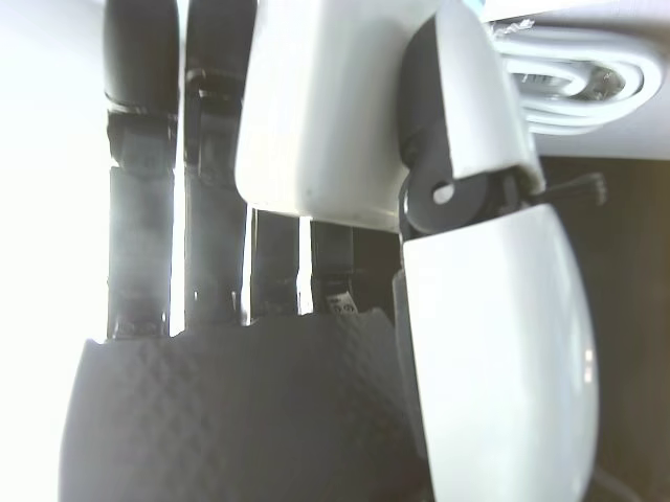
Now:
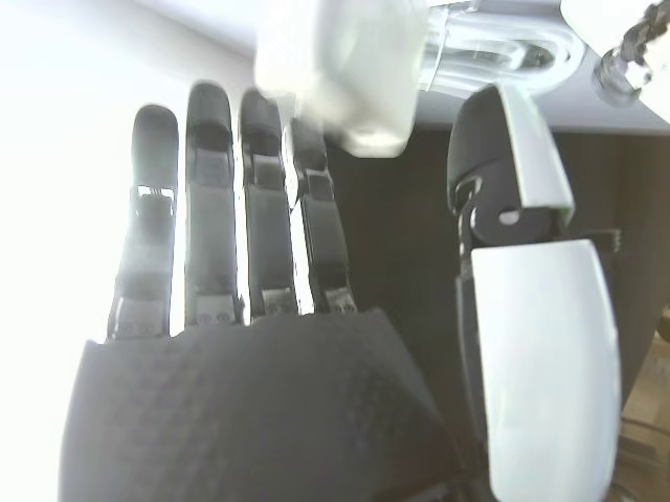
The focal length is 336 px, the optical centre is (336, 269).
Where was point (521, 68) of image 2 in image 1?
[581, 94]
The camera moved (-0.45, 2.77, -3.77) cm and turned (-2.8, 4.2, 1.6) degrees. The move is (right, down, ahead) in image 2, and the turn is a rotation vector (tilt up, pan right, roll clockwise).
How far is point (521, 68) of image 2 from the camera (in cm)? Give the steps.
Same point in image 1: (581, 94)
Lens distortion: too large to triangulate
Depth by eye ≈ 23.7 cm
